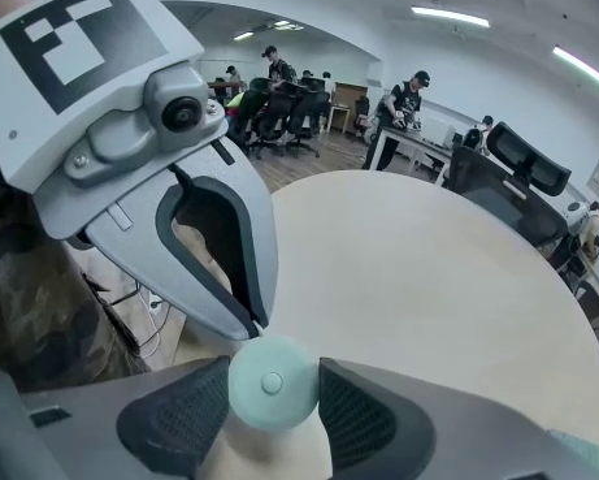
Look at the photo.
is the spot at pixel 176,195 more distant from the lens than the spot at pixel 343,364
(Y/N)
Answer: Y
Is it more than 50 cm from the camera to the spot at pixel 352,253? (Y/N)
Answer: N
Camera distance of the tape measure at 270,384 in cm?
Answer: ~8.0 cm
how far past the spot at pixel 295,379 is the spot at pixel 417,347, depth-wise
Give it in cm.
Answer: ~6.6 cm
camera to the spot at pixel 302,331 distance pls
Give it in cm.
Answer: ~14.8 cm
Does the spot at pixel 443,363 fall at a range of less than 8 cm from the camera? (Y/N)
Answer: N
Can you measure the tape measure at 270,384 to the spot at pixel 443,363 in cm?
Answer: ~16.4 cm
